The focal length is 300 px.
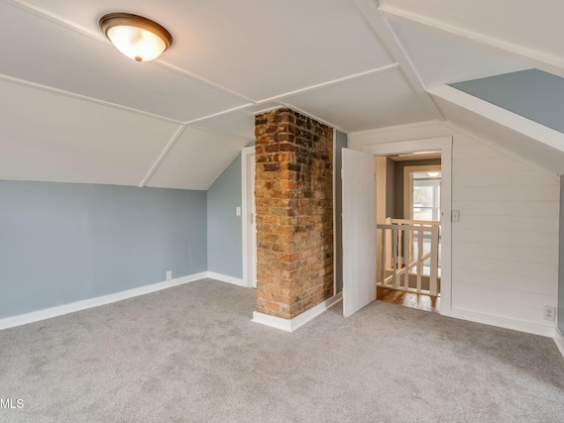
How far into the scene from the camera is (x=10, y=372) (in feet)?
7.11

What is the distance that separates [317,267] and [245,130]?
185 cm

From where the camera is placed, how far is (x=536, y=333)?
2.66m

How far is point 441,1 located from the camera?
1126 mm

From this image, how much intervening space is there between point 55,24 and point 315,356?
262cm

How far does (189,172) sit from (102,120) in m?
1.42

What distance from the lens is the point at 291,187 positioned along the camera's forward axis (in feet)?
9.18

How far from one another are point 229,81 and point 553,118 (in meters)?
2.17

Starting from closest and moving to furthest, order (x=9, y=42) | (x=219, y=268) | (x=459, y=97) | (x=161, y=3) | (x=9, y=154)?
1. (x=161, y=3)
2. (x=9, y=42)
3. (x=459, y=97)
4. (x=9, y=154)
5. (x=219, y=268)

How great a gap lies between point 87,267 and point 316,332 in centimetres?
271

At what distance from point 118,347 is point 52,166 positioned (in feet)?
6.32

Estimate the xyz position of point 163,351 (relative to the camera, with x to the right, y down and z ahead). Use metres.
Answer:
(-0.97, 1.14, 2.46)

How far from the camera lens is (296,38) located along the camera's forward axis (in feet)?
5.30

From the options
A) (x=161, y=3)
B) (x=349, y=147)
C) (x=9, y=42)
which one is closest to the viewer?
(x=161, y=3)

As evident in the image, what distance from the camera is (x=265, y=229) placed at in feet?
9.70

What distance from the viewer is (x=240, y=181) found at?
434 centimetres

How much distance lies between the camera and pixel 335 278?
3.59 meters

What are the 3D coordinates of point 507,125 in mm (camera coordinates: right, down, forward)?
(1542, -587, 1997)

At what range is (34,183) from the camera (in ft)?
10.3

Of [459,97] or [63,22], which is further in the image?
[459,97]

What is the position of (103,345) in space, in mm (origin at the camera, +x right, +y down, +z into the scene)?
(-1515, 1139, 2572)

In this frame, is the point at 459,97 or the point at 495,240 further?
the point at 495,240

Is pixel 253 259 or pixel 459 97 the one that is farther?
pixel 253 259
